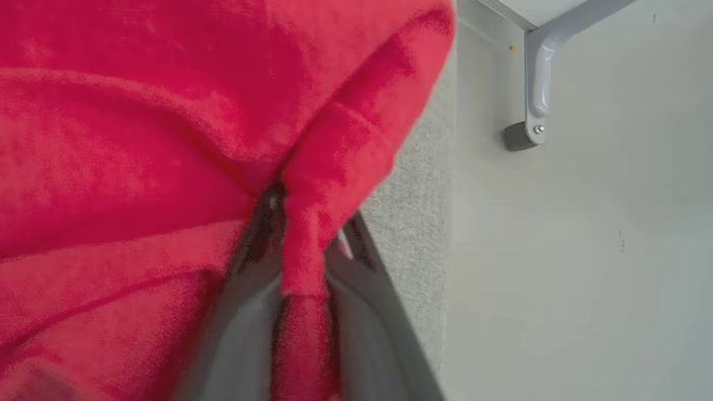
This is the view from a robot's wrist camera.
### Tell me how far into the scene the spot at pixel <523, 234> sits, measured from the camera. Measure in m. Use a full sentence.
The depth of the spot at pixel <523, 234> is 0.820 metres.

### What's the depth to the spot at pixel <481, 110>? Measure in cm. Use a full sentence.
The spot at pixel <481, 110> appears at a camera distance of 84.8 centimetres.

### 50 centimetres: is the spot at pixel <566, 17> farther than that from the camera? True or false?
True

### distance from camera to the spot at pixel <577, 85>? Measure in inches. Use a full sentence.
Along the camera's viewing axis, the spot at pixel <577, 85> is 39.6 inches out.

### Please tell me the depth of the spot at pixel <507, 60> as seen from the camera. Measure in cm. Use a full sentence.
Relative to the camera, the spot at pixel <507, 60> sits at a depth of 91.7 centimetres.

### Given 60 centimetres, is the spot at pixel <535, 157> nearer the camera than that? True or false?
False

